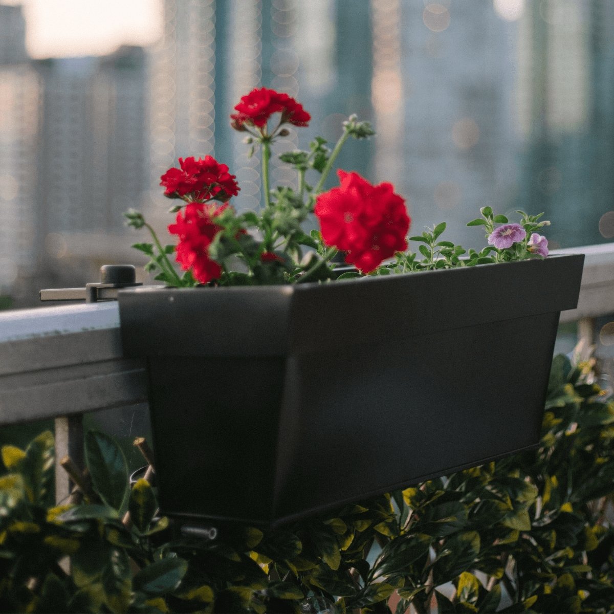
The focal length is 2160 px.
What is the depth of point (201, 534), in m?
1.712
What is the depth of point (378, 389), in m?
1.699
